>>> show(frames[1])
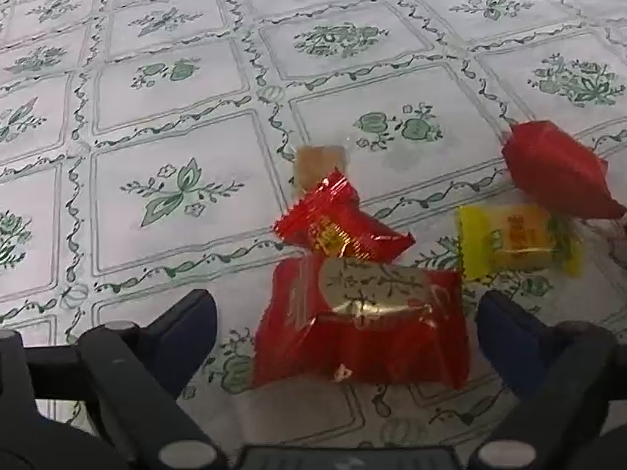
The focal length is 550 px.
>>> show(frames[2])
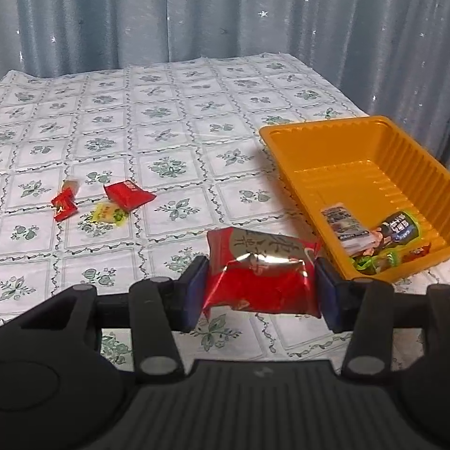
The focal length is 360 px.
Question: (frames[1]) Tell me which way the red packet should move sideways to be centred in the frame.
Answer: Left

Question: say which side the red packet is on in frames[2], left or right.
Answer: Left

